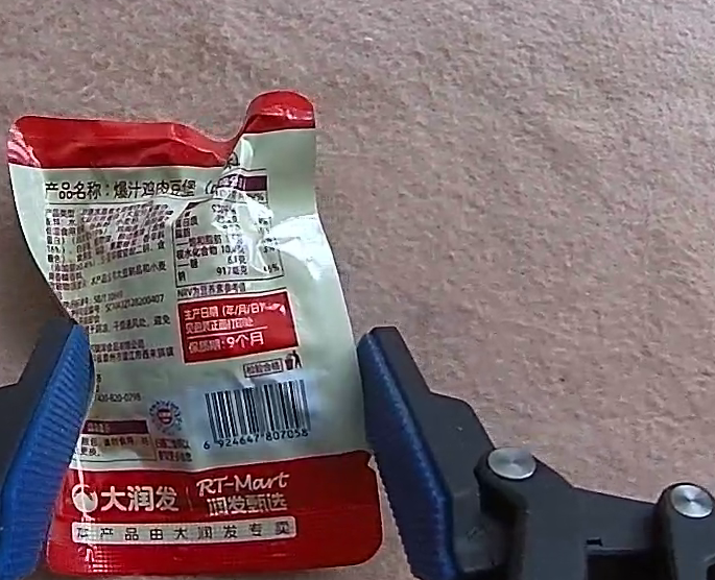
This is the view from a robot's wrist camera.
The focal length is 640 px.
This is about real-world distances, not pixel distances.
What distance is there between the spot at (350,340) and the spot at (526,151)? Tell me briefly. Estimated: 65 millimeters.
What's the range from the camera to the spot at (169,162)? Tell me briefly. 126 millimeters from the camera.
Please compute the straight-line distance between the spot at (507,528) and the spot at (169,162). Tell me briefly. Just about 95 millimeters.
Please report the distance between the lens and the spot at (526,151). Tell me briefly. That's 150 millimeters.
Let me know the depth of the spot at (648,535). Tell me briefly. Estimated at 80 millimeters.
